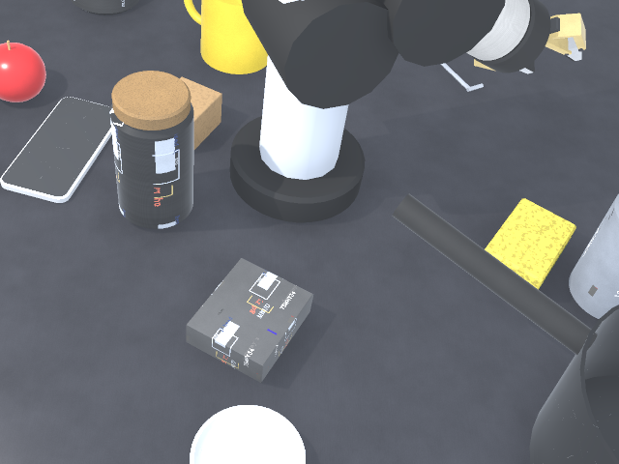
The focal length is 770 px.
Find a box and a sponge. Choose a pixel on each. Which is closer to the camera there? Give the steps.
Box: pixel (250, 319), depth ≈ 63.4 cm
Sponge: pixel (531, 242), depth ≈ 72.5 cm
Compare the depths: 63.4 < 72.5
Closer to the camera: box
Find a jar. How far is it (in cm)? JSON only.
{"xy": [153, 148], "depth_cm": 64.0}
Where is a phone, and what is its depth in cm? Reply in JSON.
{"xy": [60, 151], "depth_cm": 76.5}
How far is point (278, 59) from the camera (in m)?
0.616
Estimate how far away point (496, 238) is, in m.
0.723
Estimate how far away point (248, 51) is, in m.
0.874
